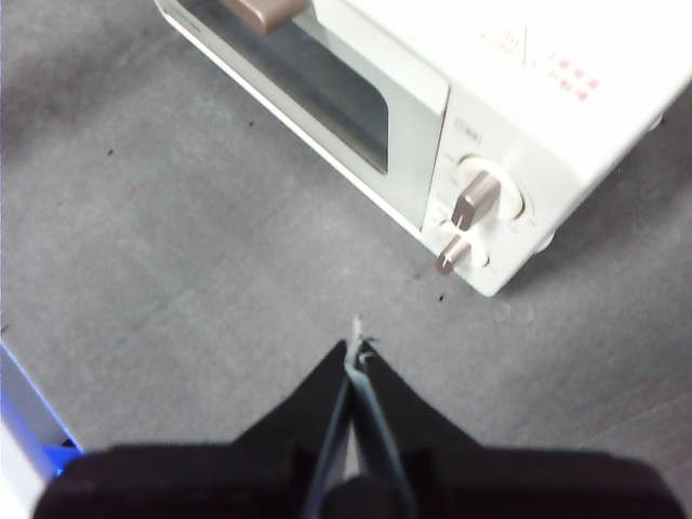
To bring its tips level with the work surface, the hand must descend 217 mm.
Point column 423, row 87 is 180 mm above the work surface.
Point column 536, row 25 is 202 mm above the work surface.
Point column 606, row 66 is 202 mm above the work surface.
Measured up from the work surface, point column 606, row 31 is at 202 mm.
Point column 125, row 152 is 0 mm above the work surface.
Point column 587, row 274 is 0 mm above the work surface.
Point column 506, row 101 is 199 mm above the work surface.
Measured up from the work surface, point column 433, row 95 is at 180 mm.
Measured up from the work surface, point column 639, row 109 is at 201 mm.
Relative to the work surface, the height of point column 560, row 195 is 175 mm.
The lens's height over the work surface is 352 mm.
